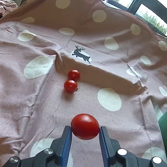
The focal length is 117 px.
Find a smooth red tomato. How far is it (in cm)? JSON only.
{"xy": [84, 129], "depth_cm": 10.9}
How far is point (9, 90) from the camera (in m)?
0.18
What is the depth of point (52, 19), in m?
0.41
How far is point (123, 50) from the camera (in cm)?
45.6
